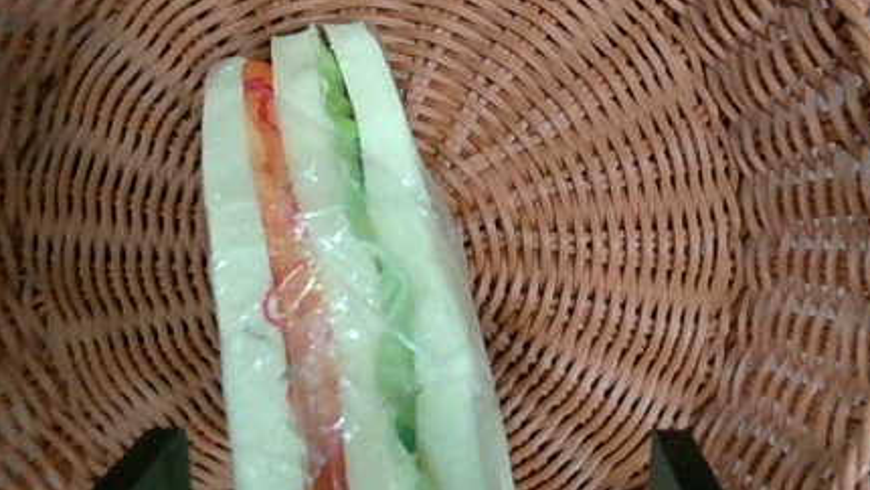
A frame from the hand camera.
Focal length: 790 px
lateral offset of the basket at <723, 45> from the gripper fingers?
8.0 cm to the right or so.

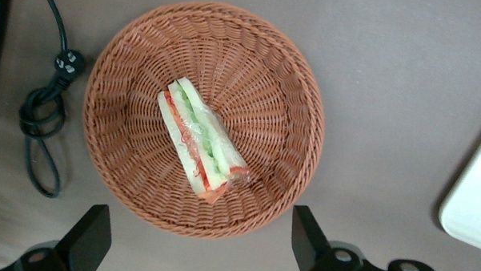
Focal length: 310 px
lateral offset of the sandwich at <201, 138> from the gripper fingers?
1.5 cm to the left or so.

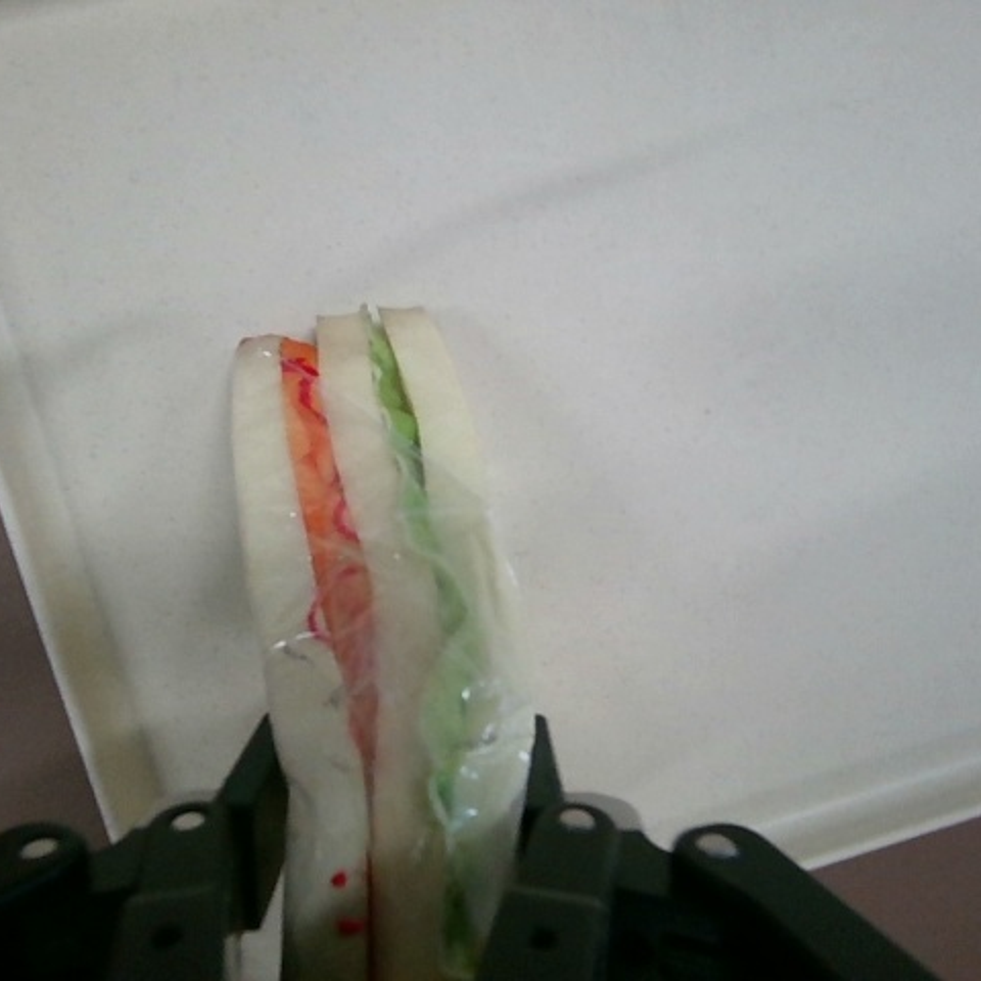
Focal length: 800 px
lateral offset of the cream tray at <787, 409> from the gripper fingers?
9.9 cm to the right or so.

